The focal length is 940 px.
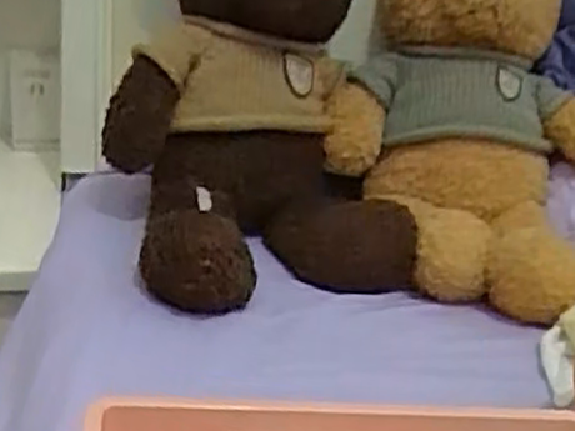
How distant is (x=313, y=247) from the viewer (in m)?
0.848

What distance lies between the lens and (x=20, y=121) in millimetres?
1104

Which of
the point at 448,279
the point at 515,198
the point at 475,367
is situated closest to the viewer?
the point at 475,367

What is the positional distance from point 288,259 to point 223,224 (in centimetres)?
10.5

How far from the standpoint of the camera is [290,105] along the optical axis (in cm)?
89.0

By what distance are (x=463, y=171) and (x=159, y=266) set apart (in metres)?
0.319

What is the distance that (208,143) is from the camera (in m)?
0.875

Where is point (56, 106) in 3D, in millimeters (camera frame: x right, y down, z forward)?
(-265, -125, 1074)

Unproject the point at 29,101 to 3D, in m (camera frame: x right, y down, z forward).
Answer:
(-0.301, -0.132, 1.090)

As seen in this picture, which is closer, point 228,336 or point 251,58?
point 228,336

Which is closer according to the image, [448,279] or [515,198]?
[448,279]

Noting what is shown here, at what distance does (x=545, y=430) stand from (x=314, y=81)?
1.527 feet

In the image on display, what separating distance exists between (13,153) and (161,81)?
13.99 inches

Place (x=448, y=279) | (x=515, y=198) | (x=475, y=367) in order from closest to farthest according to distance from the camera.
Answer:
(x=475, y=367)
(x=448, y=279)
(x=515, y=198)

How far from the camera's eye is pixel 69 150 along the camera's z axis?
105.7 centimetres

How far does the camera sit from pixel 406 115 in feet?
2.975

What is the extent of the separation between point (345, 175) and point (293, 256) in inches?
5.14

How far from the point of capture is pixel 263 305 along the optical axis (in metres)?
0.795

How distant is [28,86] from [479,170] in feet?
1.765

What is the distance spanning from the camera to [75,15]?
1.018 meters

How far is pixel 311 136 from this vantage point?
885 mm

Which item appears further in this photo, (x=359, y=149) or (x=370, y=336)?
(x=359, y=149)

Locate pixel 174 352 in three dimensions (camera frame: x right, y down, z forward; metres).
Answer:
(-0.094, 0.114, 0.772)
